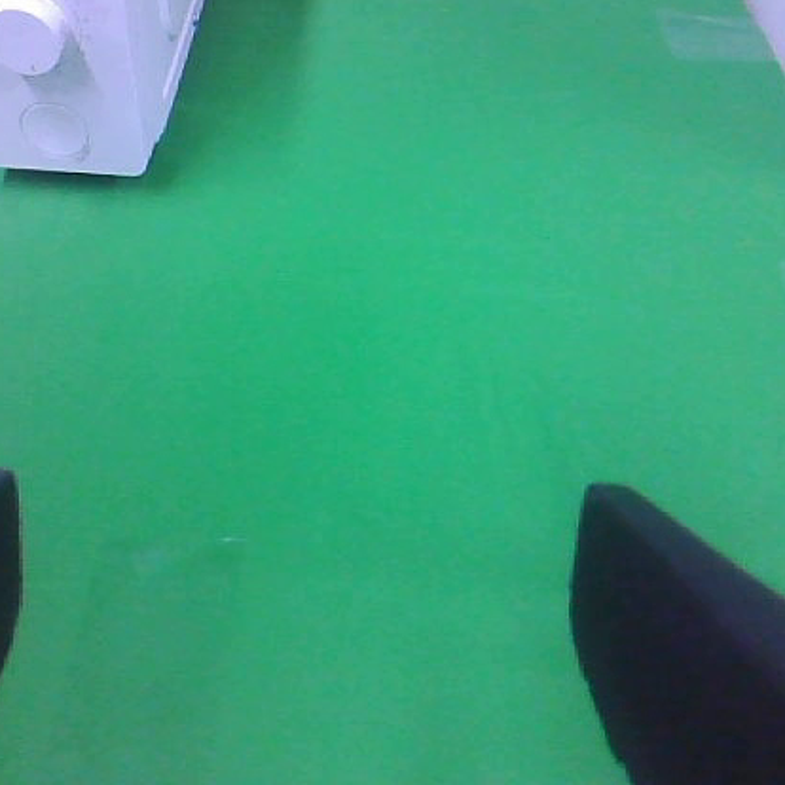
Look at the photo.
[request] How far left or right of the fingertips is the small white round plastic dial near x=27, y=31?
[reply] 0.122 m to the left
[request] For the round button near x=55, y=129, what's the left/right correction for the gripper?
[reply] 0.123 m to the left
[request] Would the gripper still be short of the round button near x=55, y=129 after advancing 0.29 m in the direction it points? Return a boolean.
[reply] true
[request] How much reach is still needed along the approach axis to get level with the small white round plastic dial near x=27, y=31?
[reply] 0.354 m
